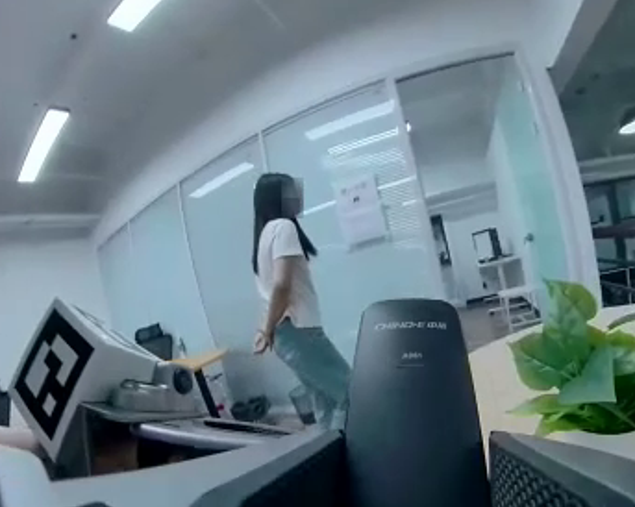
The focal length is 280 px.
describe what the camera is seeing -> An office with frosted glass partitions, where a person with long dark hair stands behind some desks and equipment.
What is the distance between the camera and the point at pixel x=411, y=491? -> 0.06 metres
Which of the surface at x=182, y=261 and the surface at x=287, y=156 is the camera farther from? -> The surface at x=182, y=261
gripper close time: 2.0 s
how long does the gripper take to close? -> 2.0 s
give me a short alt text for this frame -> Tilted wide-angle view of a bright office interior.
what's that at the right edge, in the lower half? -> It's a plant with green leaves.
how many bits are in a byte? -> 8 bits
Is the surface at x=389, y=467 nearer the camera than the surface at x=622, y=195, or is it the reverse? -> The surface at x=389, y=467
